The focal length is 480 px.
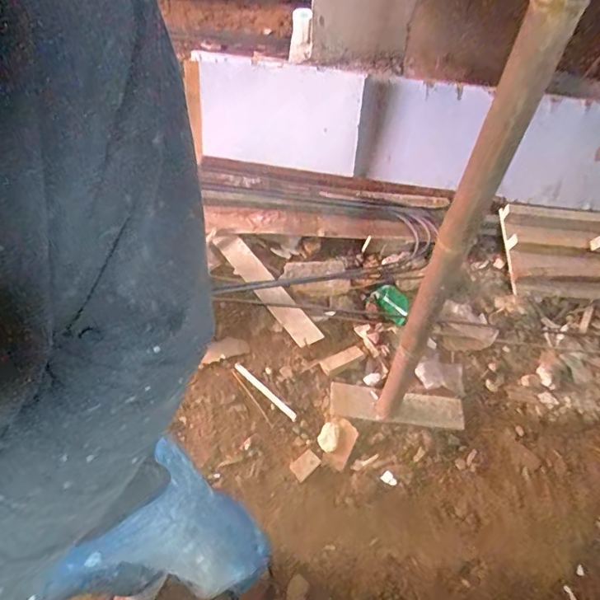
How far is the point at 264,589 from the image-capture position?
3.685 feet

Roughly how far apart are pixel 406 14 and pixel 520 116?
3.910 ft

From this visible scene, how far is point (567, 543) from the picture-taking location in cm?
125.2

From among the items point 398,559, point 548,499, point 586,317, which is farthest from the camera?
point 586,317

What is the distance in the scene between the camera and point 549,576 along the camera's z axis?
1.21 metres

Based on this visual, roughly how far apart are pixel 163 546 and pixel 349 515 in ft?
2.50

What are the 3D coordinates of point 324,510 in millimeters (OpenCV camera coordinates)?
(62, 541, 1238)

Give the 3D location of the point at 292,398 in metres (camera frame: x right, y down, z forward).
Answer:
(-0.023, 0.288, 1.407)

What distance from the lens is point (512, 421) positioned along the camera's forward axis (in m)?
1.41

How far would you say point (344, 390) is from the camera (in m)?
1.45

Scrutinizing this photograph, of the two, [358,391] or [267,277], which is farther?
[267,277]

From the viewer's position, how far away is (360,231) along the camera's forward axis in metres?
1.84

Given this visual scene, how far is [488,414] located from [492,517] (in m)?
0.28

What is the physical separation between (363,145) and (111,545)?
1623 mm

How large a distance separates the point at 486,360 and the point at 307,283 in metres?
0.64

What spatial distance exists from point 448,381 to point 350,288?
0.46m

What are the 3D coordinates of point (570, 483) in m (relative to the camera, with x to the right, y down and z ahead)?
(0.748, 0.507, 1.332)

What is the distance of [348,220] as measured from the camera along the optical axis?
183.7 centimetres

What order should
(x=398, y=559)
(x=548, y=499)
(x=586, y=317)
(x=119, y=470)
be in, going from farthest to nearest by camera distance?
(x=586, y=317) → (x=548, y=499) → (x=398, y=559) → (x=119, y=470)

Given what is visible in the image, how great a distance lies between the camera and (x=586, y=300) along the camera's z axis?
66.55 inches

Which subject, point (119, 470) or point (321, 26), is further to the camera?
point (321, 26)

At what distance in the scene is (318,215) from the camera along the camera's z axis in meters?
1.84

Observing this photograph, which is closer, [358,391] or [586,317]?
[358,391]
